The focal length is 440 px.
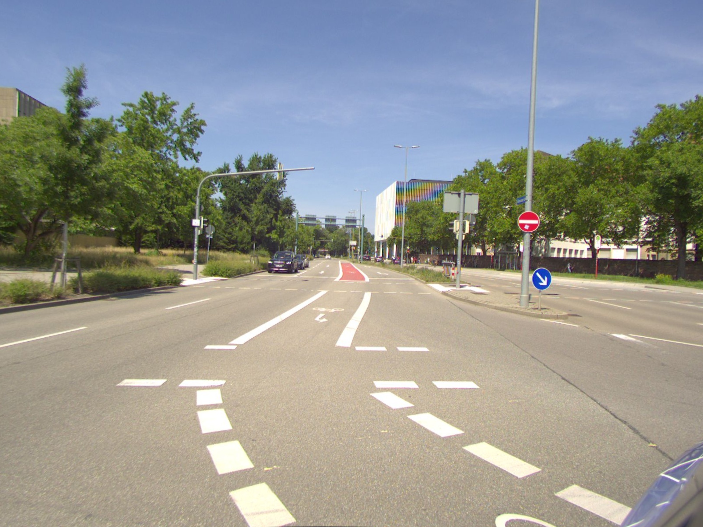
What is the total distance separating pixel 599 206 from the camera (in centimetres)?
5219

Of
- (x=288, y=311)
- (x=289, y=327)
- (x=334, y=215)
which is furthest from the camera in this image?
(x=334, y=215)

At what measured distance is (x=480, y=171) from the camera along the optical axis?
253 feet

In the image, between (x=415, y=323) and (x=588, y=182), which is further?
(x=588, y=182)

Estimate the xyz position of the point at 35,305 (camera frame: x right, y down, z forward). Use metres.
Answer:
(-8.06, 1.03, 10.63)

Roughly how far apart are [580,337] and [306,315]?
19.1 ft

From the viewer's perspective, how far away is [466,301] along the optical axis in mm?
14767

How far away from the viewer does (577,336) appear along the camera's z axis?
877 cm

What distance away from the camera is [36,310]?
1035 centimetres

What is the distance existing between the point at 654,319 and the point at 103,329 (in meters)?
12.9

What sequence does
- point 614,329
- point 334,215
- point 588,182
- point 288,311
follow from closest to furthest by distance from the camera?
point 614,329 < point 288,311 < point 588,182 < point 334,215

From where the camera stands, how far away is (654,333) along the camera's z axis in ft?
30.1

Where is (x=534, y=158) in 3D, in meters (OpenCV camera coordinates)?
(26.86, -14.92, 66.14)

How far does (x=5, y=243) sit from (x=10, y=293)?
22.9 m

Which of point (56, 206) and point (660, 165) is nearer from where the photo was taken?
point (56, 206)

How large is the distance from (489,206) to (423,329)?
62.1 m

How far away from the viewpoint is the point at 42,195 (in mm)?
11833

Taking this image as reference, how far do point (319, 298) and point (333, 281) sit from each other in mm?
8696

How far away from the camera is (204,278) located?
22853 mm

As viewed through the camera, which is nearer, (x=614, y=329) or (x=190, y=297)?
(x=614, y=329)

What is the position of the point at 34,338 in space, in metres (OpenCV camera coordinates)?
(-5.36, 1.23, 7.07)

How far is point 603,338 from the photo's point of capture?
8609mm

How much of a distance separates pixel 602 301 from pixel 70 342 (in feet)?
53.4
